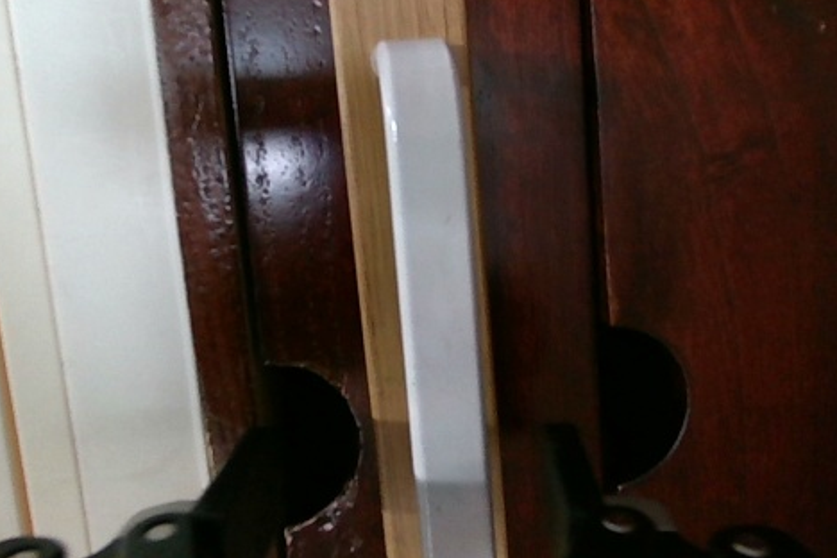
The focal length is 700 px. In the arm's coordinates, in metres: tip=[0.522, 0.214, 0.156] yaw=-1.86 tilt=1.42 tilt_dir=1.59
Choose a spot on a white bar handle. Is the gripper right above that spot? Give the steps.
White bar handle: pixel (440, 349)
Where the gripper would land: (402, 419)
Error right in the image ~ 0.020 m
Error up in the image ~ 0.035 m
Image right, in the arm's axes = (cos(yaw), sin(yaw)) = (cos(-1.86), sin(-1.86)) = (-0.285, -0.958)
Image up, in the arm's axes = (-sin(yaw), cos(yaw)) = (0.958, -0.285)
Move = error right * image right + error up * image up = 0.020 * (-0.285, -0.958) + 0.035 * (0.958, -0.285) = (0.028, -0.029) m
New position = tip + move = (0.522, 0.214) + (0.028, -0.029) = (0.550, 0.185) m
Length of the move = sqrt(0.028**2 + (-0.029)**2) = 0.040 m
Lined up (within 0.02 m)? 0.040 >= 0.02, so no
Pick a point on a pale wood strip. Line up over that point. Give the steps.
Pale wood strip: pixel (365, 206)
Where the gripper would land: (402, 419)
Error right in the image ~ -0.015 m
Error up in the image ~ 0.049 m
Image right, in the arm's axes = (cos(yaw), sin(yaw)) = (cos(-1.86), sin(-1.86)) = (-0.285, -0.958)
Image up, in the arm's axes = (-sin(yaw), cos(yaw)) = (0.958, -0.285)
Move = error right * image right + error up * image up = -0.015 * (-0.285, -0.958) + 0.049 * (0.958, -0.285) = (0.051, 0.000) m
New position = tip + move = (0.522, 0.214) + (0.051, 0.000) = (0.573, 0.214) m
Length of the move = sqrt(0.051**2 + 0.000**2) = 0.051 m
Lined up to begin with (within 0.02 m)? 0.051 >= 0.02, so no
